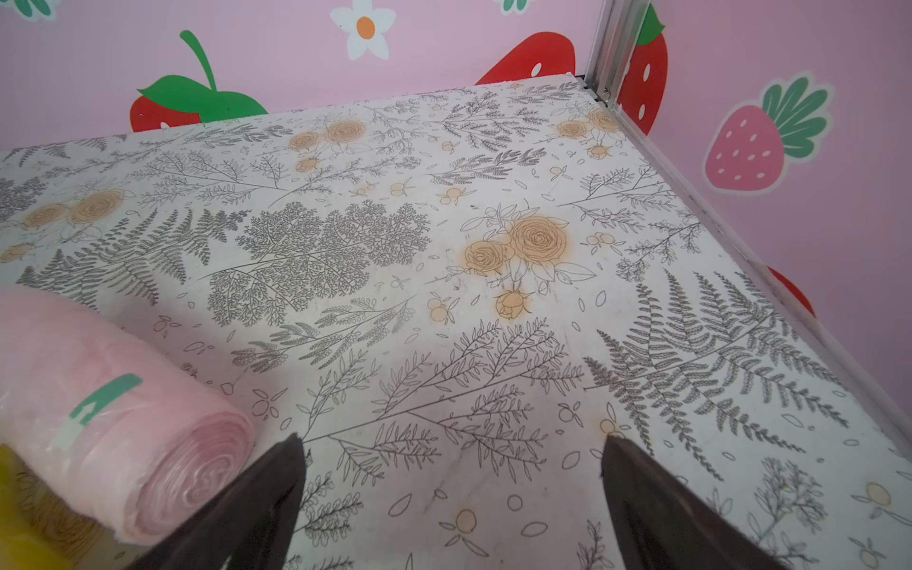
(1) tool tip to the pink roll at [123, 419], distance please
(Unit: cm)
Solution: 13.1
